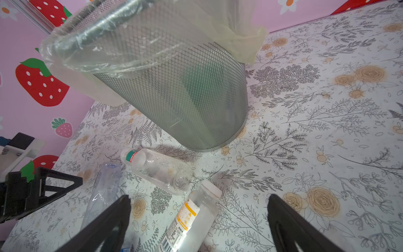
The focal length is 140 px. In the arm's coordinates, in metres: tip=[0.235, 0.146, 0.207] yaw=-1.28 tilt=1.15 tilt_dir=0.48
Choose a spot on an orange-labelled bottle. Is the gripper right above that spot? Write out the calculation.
Orange-labelled bottle: pixel (191, 218)
Spot straight below the gripper: (243, 226)
Error right in the image ≈ -0.072 m
Error up in the image ≈ 0.007 m
Image right, in the arm's axes = (cos(yaw), sin(yaw)) = (cos(-1.28), sin(-1.28)) = (0.287, -0.958)
Image up, in the arm's axes = (-sin(yaw), cos(yaw)) = (0.958, 0.287)
Move = error right * image right + error up * image up = -0.072 * (0.287, -0.958) + 0.007 * (0.958, 0.287) = (-0.014, 0.071) m
Target = tip + move = (0.235, 0.146) + (-0.014, 0.071) = (0.221, 0.217) m
Distance to move = sqrt((-0.014)^2 + 0.071^2) = 0.072 m
Lined up (within 0.02 m)? 0.072 >= 0.02, so no
